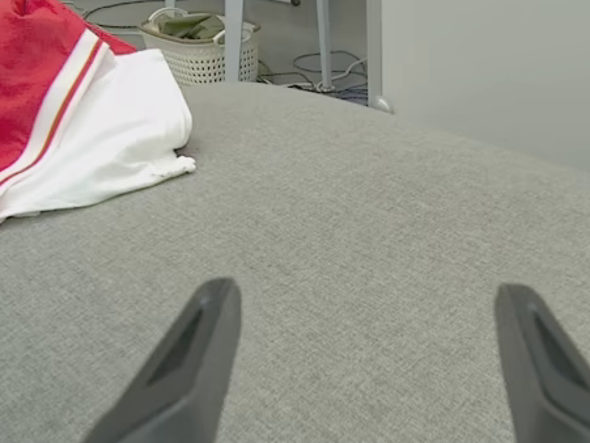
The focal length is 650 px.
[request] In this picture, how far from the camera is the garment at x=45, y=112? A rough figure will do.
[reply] 42 cm from the camera.
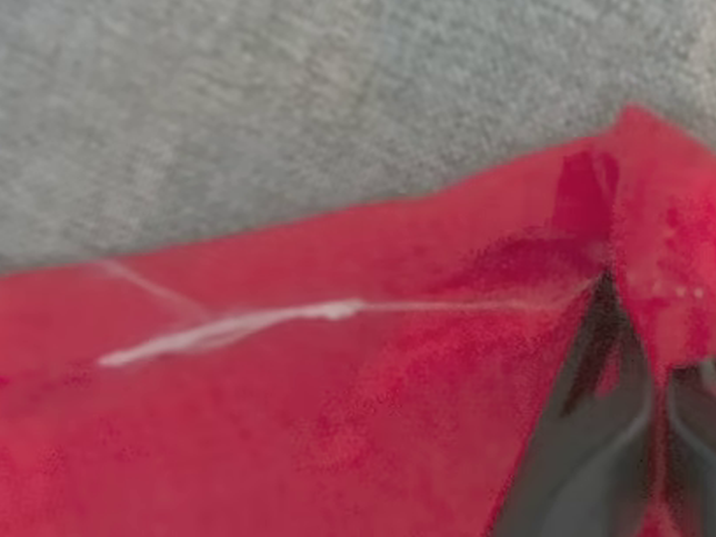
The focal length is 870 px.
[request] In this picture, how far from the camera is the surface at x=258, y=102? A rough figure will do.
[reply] 10 cm from the camera.
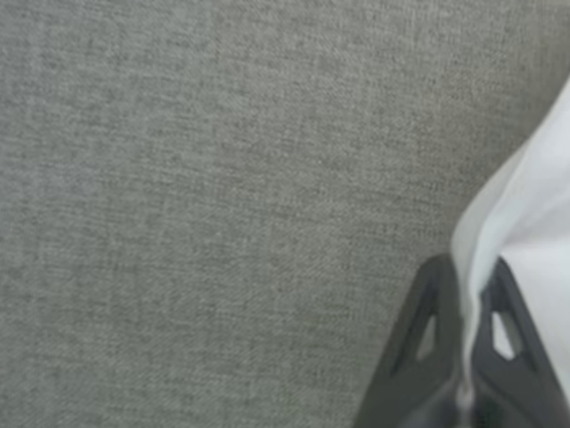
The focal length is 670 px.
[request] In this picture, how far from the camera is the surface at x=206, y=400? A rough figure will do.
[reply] 15 cm from the camera.
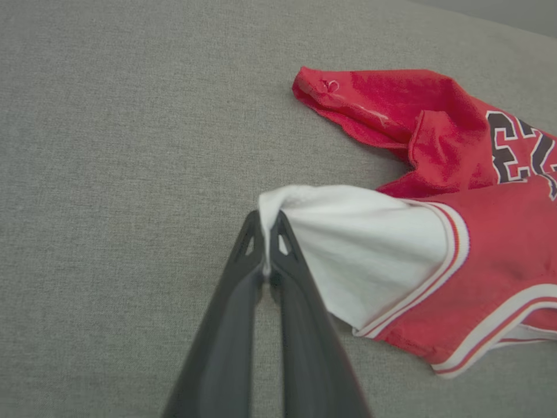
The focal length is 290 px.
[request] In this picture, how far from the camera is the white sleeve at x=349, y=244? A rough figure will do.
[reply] 13 cm from the camera.
